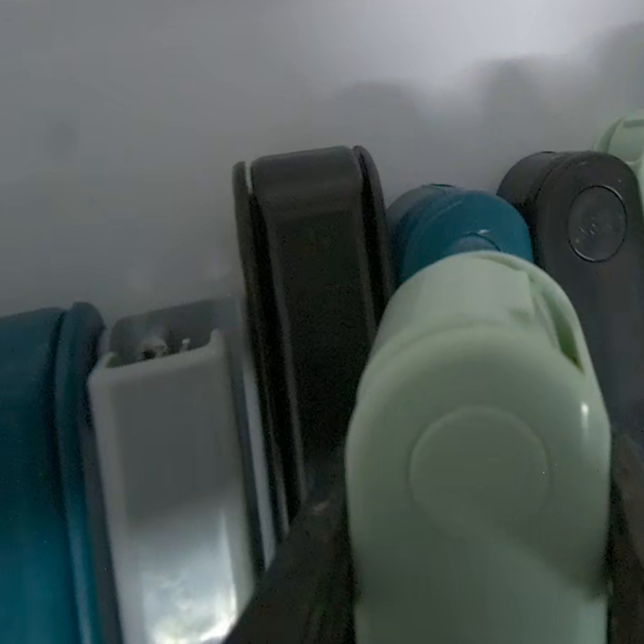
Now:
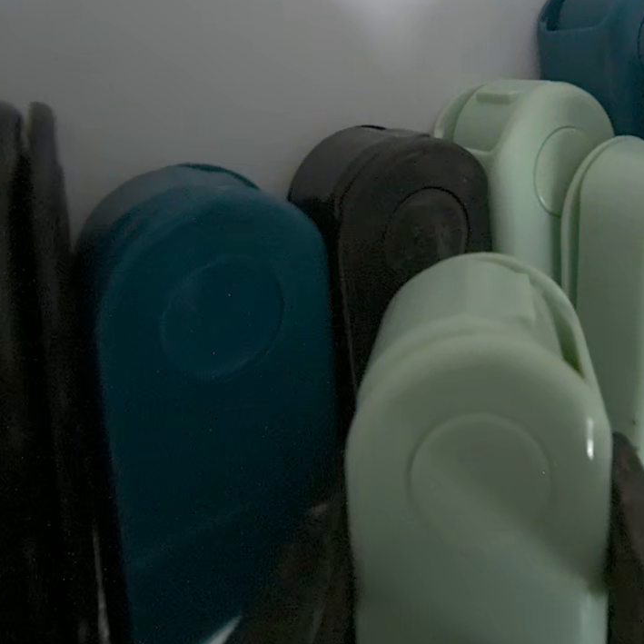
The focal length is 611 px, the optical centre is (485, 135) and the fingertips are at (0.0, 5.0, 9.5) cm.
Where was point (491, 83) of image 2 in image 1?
[635, 112]
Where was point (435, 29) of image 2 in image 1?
[590, 77]
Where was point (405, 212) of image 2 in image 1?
[580, 207]
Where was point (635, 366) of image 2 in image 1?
out of view
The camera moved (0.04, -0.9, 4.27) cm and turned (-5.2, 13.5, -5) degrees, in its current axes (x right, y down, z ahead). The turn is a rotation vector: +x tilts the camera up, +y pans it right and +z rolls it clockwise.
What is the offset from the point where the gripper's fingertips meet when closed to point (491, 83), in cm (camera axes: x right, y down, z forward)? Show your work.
Same point in image 1: (635, 112)
Lens distortion: small, but non-square pixels can throw off triangulation
Depth by eye ≈ 12.6 cm
Right of the camera = (x - centre x) × depth / focal length = (491 - 485) × 12.6 / 611 = 0.1 cm
Down from the camera = (y - centre y) × depth / focal length = (83 - 135) × 12.6 / 611 = -1.1 cm
From the fingertips = (right, down, depth) - fingertips = (0.1, -1.1, 12.6) - (0.0, 5.0, 9.5) = (0.1, -6.1, 3.1) cm
Between the fingers? no
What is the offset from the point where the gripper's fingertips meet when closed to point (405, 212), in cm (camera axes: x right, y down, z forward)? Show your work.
Same point in image 1: (580, 207)
Lens distortion: small
Without the rotation = (580, 207) rotated by (5.2, -13.5, 5) degrees = (431, 152)
Shift in y = 152 - 212 = -60 px
Pixels from centre = 152 - 135 = 17 px
Depth = (focal length × move down - pixels from centre × move ahead) / shift = (611 × (-0.9) - 17 × 4.27) / (-60) = (-549.9 - 72.59) / (-60) = -622.49 / (-60) = 10.4 cm
Right of the camera = (x - centre x) × depth / focal length = (405 - 485) × 10.4 / 611 = -1.4 cm
Down from the camera = (y - centre y) × depth / focal length = (212 - 135) × 10.4 / 611 = 1.3 cm
From the fingertips = (right, down, depth) - fingertips = (-1.4, 1.3, 10.4) - (0.0, 5.0, 9.5) = (-1.4, -3.7, 0.9) cm
Between the fingers? no
